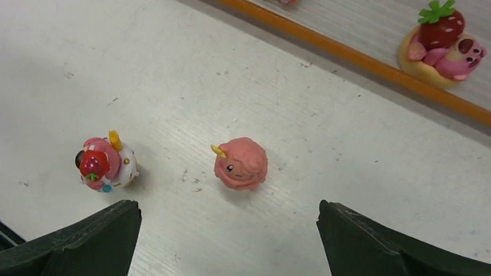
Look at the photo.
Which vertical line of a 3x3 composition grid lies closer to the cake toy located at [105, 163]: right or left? Left
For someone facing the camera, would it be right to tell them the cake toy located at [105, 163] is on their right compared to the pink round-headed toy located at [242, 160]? Yes
